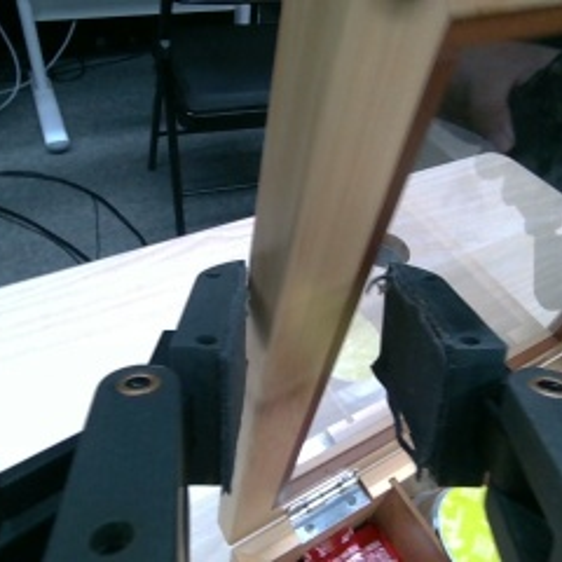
Q1. How long is it, the hinge, in cm?
A1. About 3.7 cm

Q2. How wide is the hinge from the gripper's point of view, in cm?
A2. About 1.7 cm

Q3. Depth of the hinge from the viewer, in cm?
A3. About 22.9 cm

